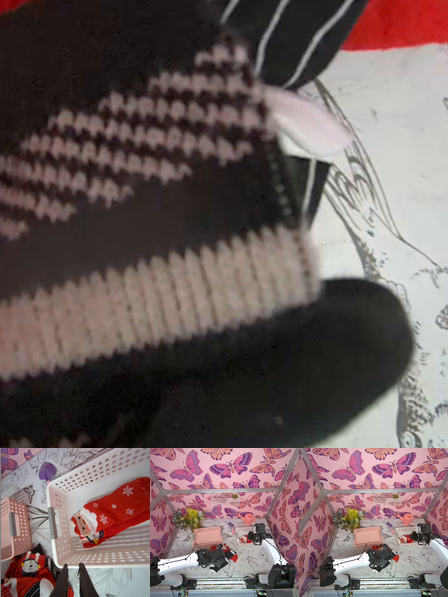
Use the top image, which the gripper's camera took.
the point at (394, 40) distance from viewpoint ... 191 mm.
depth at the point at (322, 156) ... 181 mm.
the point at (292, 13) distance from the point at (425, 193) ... 102 mm.
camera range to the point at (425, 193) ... 245 mm.
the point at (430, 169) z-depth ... 244 mm.
